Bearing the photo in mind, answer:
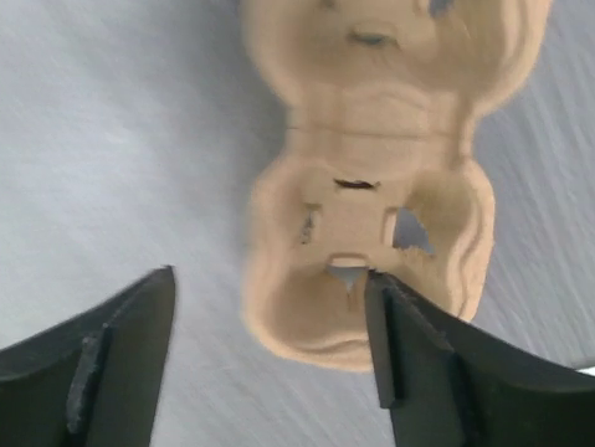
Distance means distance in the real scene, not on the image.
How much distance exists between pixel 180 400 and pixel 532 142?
9.25 inches

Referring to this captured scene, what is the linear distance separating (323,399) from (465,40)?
0.208 meters

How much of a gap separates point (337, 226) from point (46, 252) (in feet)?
0.474

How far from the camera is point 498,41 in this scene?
0.595 feet

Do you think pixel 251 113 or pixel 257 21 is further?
pixel 251 113

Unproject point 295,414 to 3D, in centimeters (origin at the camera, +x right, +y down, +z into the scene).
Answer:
(-0.2, 11.5, 29.3)

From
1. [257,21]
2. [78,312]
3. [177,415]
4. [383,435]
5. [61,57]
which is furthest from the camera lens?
[383,435]

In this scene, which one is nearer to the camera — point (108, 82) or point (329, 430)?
point (108, 82)

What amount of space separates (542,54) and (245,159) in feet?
0.475

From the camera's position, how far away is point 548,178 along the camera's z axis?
0.250m

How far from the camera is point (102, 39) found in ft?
0.659

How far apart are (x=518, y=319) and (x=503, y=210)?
7.1 cm

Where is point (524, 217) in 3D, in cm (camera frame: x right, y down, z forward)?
(11.9, -0.3, 25.7)

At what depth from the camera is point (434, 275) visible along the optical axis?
0.224 meters

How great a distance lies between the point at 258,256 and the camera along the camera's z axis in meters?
0.198

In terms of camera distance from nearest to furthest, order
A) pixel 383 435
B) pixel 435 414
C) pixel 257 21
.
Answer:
pixel 435 414
pixel 257 21
pixel 383 435

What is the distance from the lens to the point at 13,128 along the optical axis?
21.0cm

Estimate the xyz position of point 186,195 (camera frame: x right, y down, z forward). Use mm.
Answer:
(-53, -13, 232)

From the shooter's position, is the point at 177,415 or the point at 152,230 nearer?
the point at 152,230

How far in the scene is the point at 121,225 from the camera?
0.234 m

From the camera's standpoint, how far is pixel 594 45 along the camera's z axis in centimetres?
22.6

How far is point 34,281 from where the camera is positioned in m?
0.240

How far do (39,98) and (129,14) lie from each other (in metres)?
0.055
